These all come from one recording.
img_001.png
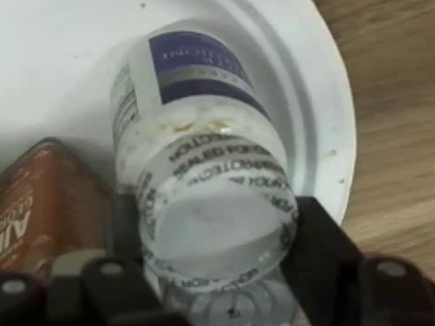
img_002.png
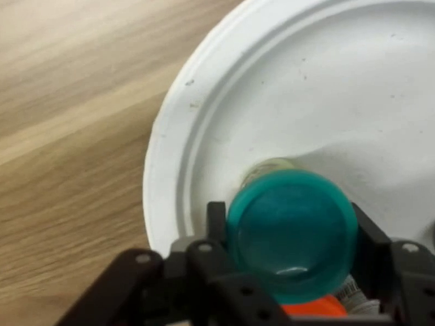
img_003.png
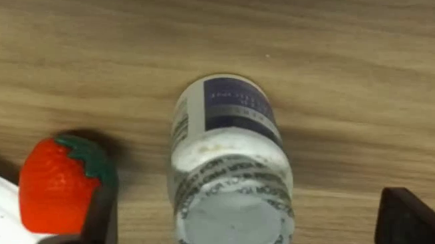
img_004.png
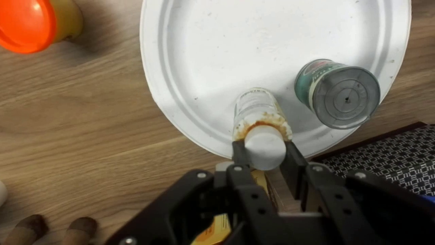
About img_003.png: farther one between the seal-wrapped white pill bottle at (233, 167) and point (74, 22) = point (74, 22)
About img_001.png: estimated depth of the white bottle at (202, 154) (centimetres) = 16.4
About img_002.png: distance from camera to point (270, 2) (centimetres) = 15.7
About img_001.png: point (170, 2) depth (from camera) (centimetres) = 22.8
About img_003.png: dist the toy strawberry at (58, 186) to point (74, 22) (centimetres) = 7.4
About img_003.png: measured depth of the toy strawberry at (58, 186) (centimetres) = 20.5
